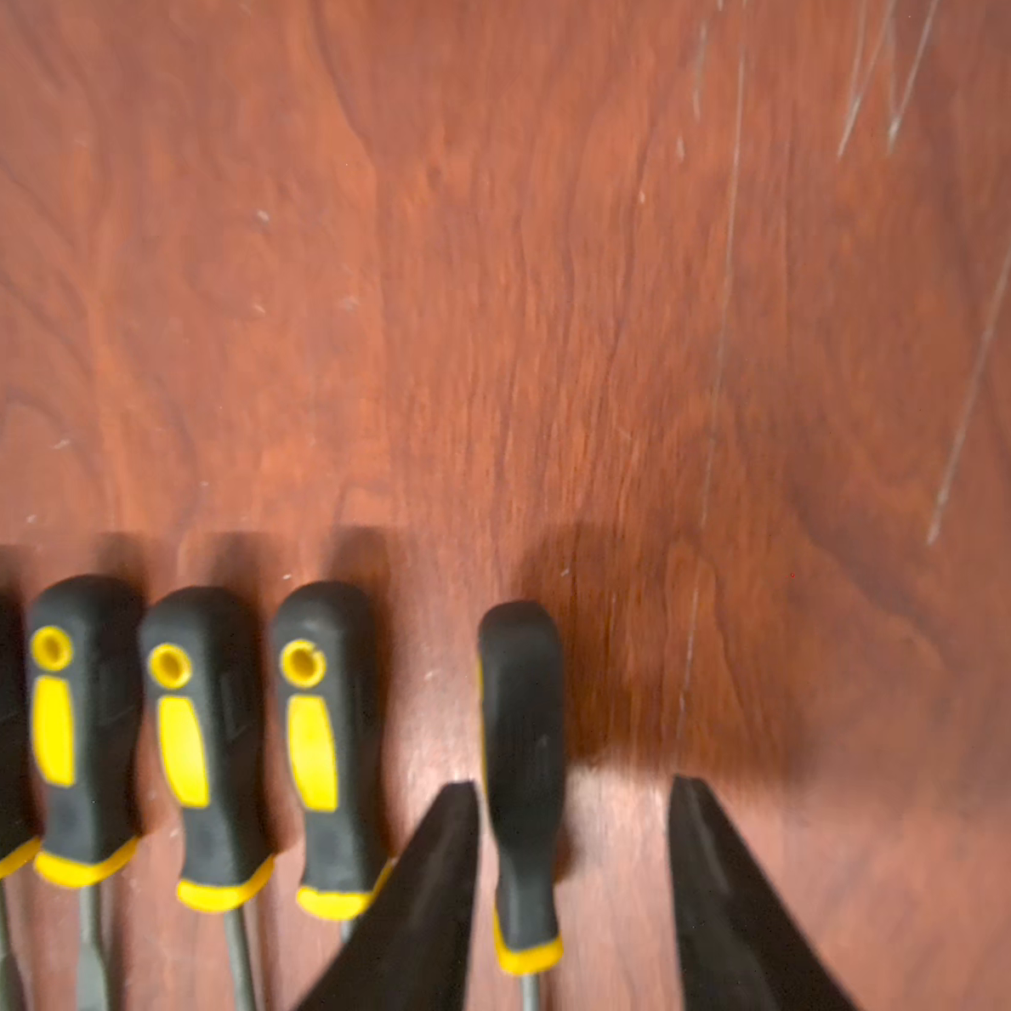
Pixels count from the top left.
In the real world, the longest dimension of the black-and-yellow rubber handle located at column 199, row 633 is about 63 millimeters.
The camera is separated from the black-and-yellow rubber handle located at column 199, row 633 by 105 millimeters.
